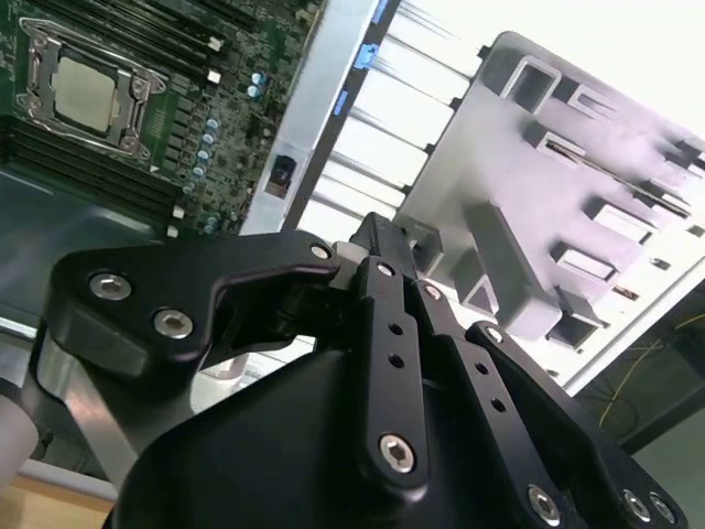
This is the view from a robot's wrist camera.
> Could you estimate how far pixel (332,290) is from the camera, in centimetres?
11.5
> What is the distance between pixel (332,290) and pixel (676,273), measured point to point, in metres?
0.426
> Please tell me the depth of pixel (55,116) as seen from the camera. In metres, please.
0.327
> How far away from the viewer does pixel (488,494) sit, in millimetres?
70
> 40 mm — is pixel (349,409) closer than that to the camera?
no
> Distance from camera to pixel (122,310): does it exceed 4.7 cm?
yes
